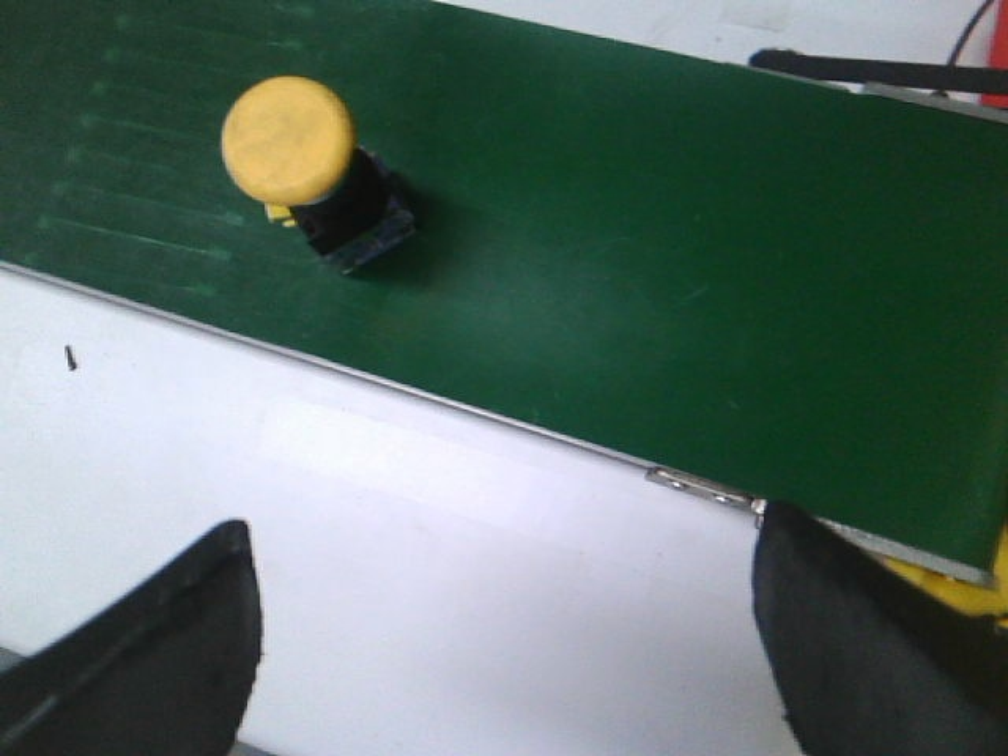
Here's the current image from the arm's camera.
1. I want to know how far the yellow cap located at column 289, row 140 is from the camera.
Roughly 22.7 cm
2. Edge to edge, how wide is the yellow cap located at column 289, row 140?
Roughly 3.9 cm
